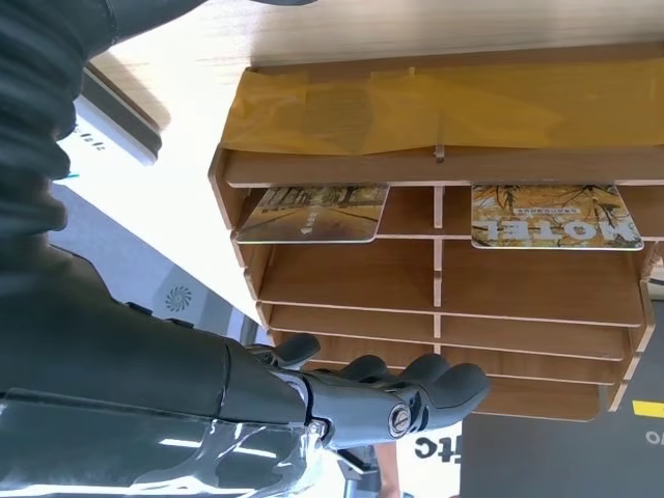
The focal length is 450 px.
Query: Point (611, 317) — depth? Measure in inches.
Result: The depth is 8.1 in.
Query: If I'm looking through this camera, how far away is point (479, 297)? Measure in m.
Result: Maybe 0.228 m.
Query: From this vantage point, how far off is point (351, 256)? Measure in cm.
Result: Estimated at 25.6 cm.
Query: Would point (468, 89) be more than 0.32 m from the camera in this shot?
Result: no
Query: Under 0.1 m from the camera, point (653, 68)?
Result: no
